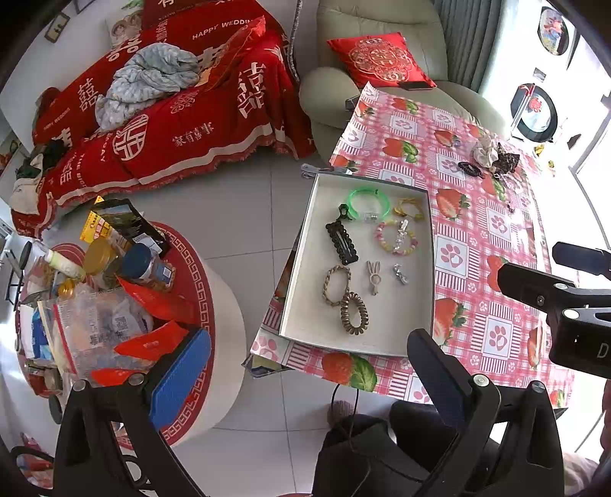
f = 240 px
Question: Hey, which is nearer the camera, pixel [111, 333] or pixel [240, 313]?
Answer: pixel [111, 333]

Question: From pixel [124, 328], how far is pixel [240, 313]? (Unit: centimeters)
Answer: 42.9 cm

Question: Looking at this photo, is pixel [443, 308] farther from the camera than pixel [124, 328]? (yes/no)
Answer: no

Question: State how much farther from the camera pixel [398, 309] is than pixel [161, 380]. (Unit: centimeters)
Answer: 26.3 cm

